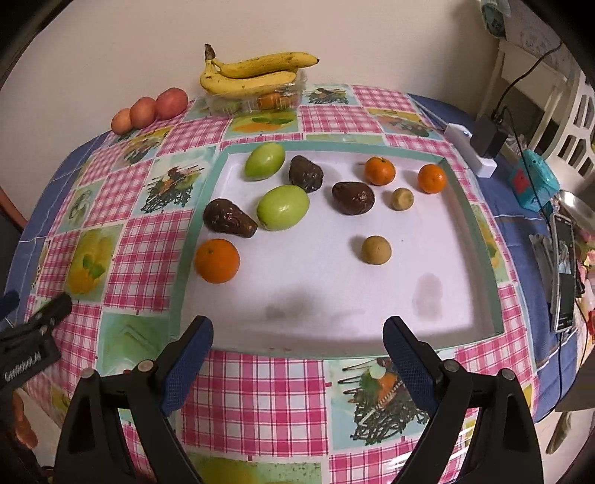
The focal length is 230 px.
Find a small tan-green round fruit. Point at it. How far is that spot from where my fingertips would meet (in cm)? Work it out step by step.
Where the fingertips would meet: at (298, 318), depth ≈ 12.9 cm
Small tan-green round fruit: at (376, 251), depth ≈ 18.7 cm
Forward = object depth - fingertip depth = 18.7 - 12.9 = 5.8 cm
Right of the fingertips ≈ 6.8 cm
Down from the fingertips ≈ -4.0 cm
Straight-line distance = √(forward² + right² + down²) = √(5.8² + 6.8² + (-4.0)²) = 9.8 cm
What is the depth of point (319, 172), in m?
0.23
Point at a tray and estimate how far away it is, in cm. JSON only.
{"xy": [302, 295], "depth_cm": 19.2}
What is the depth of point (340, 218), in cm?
22.7
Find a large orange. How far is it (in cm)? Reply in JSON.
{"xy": [218, 257], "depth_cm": 17.8}
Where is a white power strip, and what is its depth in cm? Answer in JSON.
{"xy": [455, 133], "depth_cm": 28.6}
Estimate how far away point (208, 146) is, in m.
0.30
